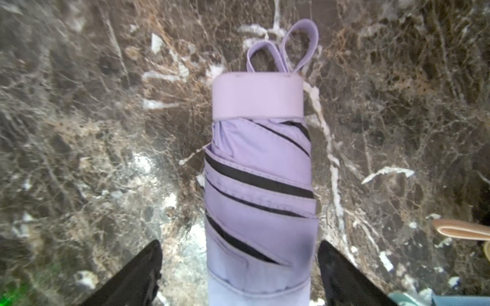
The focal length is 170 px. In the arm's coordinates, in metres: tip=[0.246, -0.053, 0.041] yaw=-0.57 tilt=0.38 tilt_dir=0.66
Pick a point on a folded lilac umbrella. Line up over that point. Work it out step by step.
Folded lilac umbrella: pixel (259, 185)
Going straight down, the gripper lands at: (239, 249)
Error right in the picture ≈ 0.010 m
Error up in the picture ≈ 0.035 m
Picture right, in the arm's axes = (cos(yaw), sin(yaw)) = (cos(-0.57), sin(-0.57)) = (0.842, -0.540)
Picture up, in the arm's axes = (-sin(yaw), cos(yaw)) = (0.540, 0.842)
Move = error right × picture right + error up × picture up = 0.010 × (0.842, -0.540) + 0.035 × (0.540, 0.842) = (0.027, 0.024) m
Target = tip + move = (0.246, -0.053) + (0.027, 0.024) = (0.273, -0.029) m
Length of the move = √(0.027² + 0.024²) = 0.036 m
Already lined up (within 0.02 m)? 0.036 ≥ 0.02, so no
